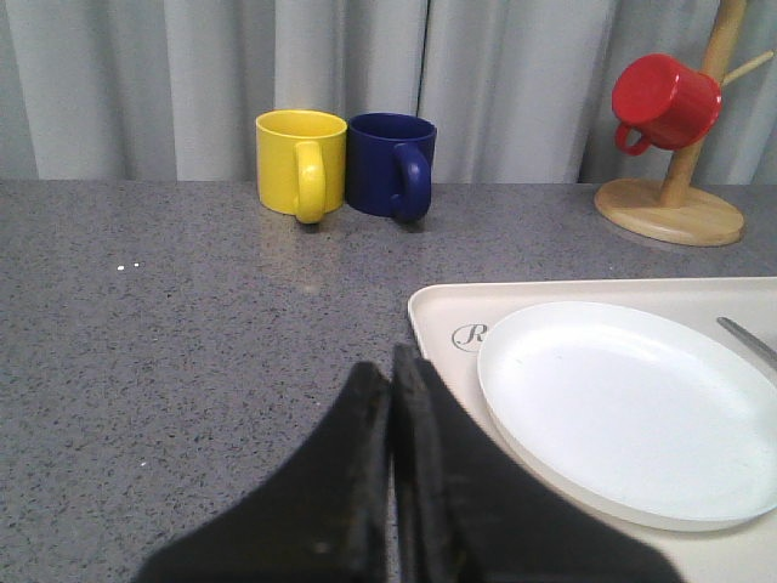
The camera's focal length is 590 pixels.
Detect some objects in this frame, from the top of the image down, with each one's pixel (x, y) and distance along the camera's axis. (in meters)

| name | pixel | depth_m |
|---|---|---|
| red mug | [673, 105] | 0.517 |
| yellow mug | [301, 152] | 0.539 |
| dark blue mug | [390, 156] | 0.560 |
| wooden mug rack | [670, 209] | 0.633 |
| beige tray | [449, 322] | 0.442 |
| white plate | [636, 415] | 0.366 |

